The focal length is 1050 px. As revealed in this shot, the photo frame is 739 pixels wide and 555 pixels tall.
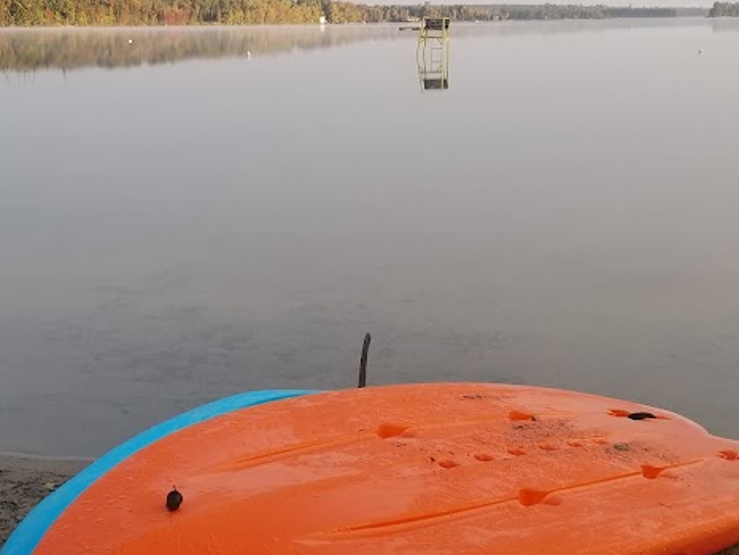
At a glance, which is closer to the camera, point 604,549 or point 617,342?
point 604,549

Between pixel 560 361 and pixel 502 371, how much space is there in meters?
0.28

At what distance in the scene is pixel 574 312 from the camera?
5.18 metres

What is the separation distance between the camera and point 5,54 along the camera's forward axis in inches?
1217

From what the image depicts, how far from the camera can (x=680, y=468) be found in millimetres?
2989

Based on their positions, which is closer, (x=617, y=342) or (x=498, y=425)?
(x=498, y=425)

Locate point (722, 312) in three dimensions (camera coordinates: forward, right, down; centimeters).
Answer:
(523, 167, 17)

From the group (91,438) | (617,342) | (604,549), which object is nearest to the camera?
(604,549)

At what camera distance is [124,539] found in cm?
201

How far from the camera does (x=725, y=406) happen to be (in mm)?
4065

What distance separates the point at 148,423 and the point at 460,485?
62.8 inches

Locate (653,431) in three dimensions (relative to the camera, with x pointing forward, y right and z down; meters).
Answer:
(3.19, 0.83, 0.46)

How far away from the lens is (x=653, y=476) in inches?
114

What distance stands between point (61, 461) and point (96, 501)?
1340 mm

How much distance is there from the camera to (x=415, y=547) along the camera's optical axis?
7.31 ft

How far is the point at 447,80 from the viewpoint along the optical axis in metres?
20.1

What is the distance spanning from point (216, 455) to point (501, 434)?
855 millimetres

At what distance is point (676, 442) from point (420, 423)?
2.50 feet

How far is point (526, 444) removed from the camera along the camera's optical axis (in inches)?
115

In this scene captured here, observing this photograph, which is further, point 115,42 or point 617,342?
point 115,42

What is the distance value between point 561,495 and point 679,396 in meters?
1.64

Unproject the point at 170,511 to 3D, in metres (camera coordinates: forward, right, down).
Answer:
(2.13, -0.41, 0.48)

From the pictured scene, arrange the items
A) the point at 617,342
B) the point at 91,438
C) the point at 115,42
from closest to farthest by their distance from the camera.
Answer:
the point at 91,438
the point at 617,342
the point at 115,42
